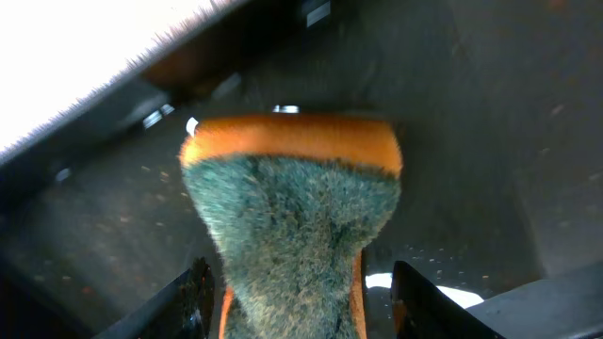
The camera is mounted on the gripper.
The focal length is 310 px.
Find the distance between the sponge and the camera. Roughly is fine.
Roughly 7 cm.

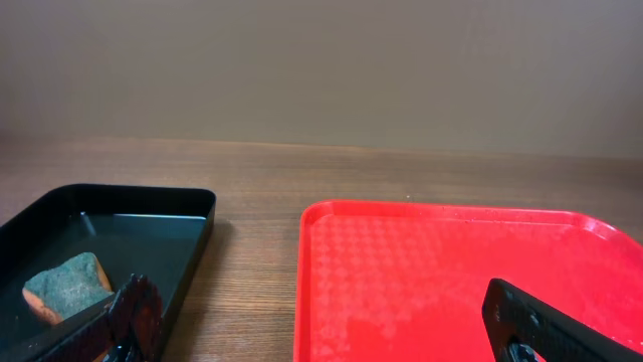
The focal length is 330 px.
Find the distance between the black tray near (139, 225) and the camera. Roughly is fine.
Roughly 37 cm.

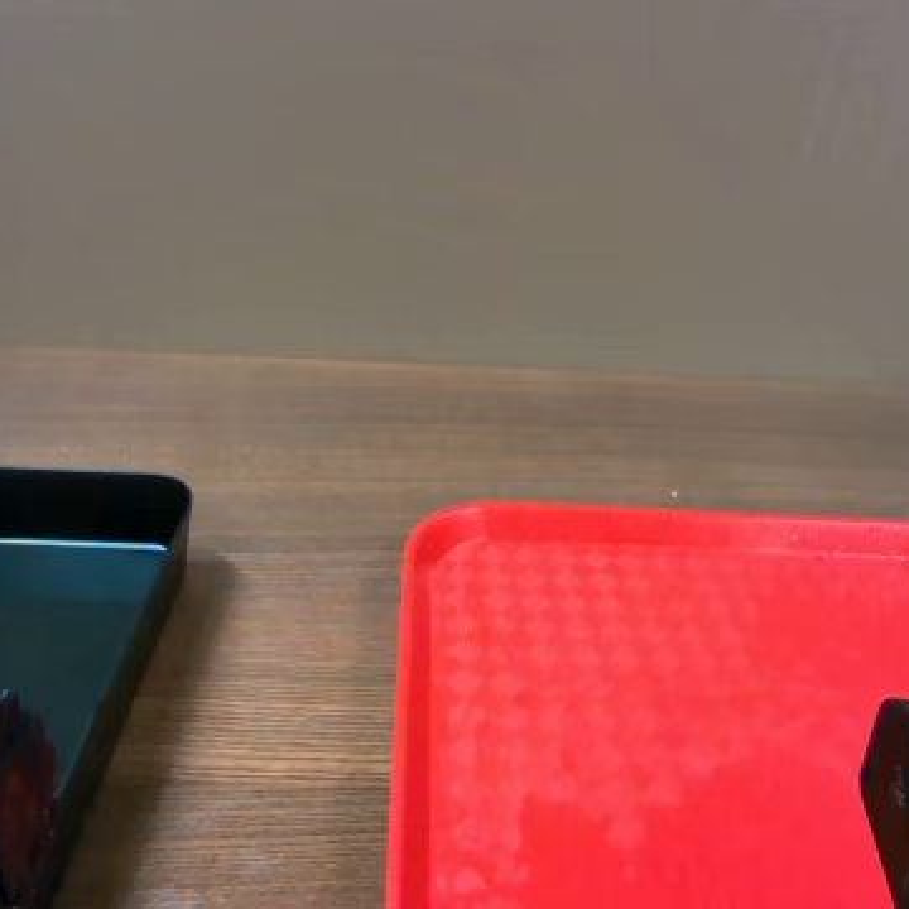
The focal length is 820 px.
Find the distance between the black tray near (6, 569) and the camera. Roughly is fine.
Roughly 37 cm.

